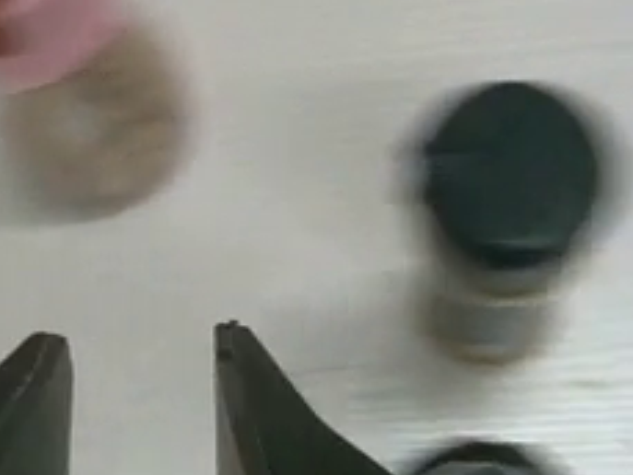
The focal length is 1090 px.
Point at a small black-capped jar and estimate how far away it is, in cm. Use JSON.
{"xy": [512, 169], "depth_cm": 21.8}
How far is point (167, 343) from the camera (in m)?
0.330
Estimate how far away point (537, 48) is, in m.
0.339
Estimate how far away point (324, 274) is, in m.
0.328
